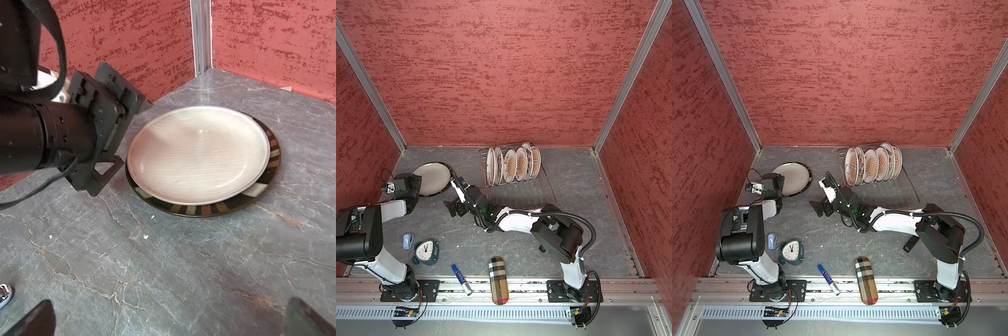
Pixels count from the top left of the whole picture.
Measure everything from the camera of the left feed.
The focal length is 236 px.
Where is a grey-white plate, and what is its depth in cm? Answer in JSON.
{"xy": [198, 155], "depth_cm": 35.7}
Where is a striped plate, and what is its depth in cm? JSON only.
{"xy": [200, 209], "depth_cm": 28.3}
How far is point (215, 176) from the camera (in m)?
0.32
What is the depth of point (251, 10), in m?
0.47
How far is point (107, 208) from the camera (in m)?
0.34
